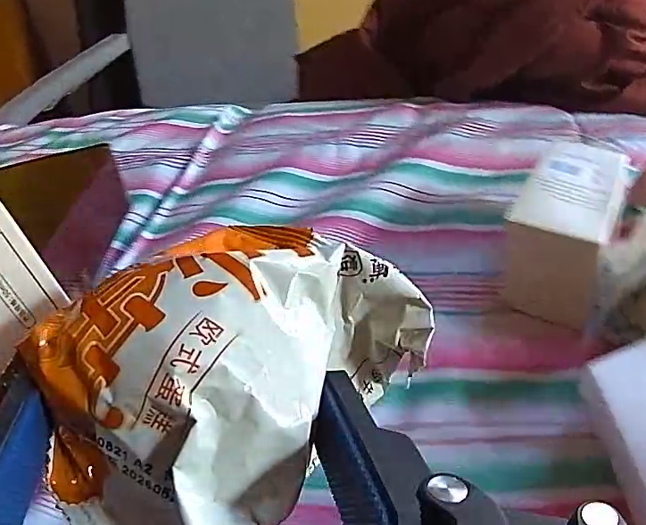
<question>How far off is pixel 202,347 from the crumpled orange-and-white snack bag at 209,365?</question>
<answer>4 millimeters</answer>
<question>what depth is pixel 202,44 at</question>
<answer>1013 millimeters</answer>
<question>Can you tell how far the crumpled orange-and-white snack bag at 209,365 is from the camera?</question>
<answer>96 millimeters</answer>
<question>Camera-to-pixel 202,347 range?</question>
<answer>98 millimeters</answer>
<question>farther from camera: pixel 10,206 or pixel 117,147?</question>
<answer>pixel 117,147</answer>
